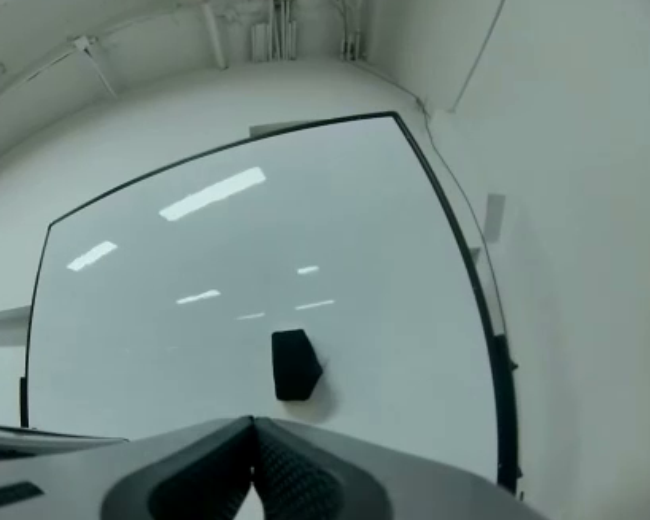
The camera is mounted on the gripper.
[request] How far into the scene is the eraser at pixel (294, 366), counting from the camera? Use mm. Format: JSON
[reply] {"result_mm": 334}
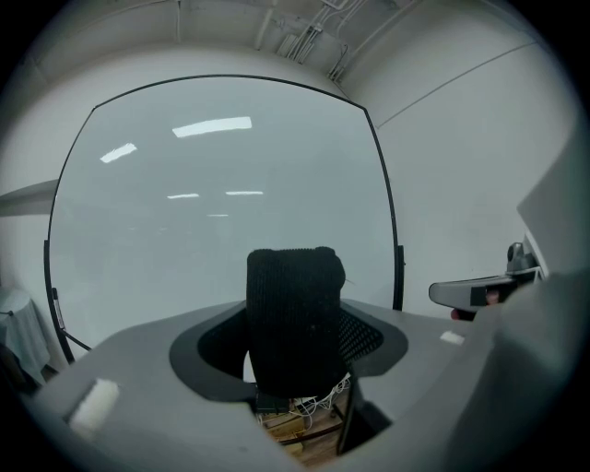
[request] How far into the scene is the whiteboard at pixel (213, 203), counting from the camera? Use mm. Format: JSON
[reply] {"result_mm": 239}
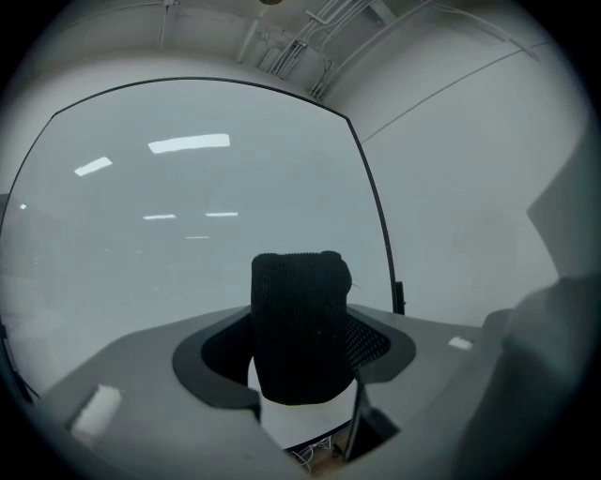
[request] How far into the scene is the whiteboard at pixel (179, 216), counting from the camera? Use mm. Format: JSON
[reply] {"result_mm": 151}
